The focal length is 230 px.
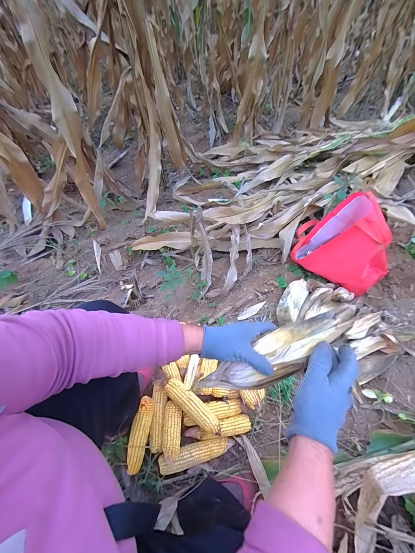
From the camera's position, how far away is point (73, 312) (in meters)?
0.332

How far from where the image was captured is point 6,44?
1.628m

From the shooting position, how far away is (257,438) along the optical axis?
694 millimetres

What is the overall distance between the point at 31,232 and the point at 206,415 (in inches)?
55.25

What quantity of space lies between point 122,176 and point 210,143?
1047mm

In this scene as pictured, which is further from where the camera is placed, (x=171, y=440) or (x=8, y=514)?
(x=171, y=440)

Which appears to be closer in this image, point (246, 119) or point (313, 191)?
point (313, 191)

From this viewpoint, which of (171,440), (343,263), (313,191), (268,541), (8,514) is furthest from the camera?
(313,191)

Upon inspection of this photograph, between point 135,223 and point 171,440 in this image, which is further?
point 135,223

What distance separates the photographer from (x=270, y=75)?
1.728m

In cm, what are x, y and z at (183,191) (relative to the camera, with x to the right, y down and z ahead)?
(-15.3, -55.1, 147.2)

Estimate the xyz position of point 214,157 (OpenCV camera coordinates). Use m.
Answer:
(0.052, -0.922, 1.771)

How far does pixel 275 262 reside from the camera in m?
0.995

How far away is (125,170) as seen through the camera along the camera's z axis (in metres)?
2.273

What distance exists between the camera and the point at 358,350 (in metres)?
0.733

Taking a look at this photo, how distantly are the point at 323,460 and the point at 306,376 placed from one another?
0.284 ft

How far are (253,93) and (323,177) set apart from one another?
84.6cm

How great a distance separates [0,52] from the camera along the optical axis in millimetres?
1756

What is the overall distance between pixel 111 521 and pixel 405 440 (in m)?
0.693

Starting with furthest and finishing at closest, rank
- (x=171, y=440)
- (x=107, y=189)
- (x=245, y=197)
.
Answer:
(x=107, y=189)
(x=245, y=197)
(x=171, y=440)

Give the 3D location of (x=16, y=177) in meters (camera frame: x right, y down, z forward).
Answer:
(-0.974, -0.504, 1.164)

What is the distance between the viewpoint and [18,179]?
117.6 centimetres

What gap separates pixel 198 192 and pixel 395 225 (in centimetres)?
110.1
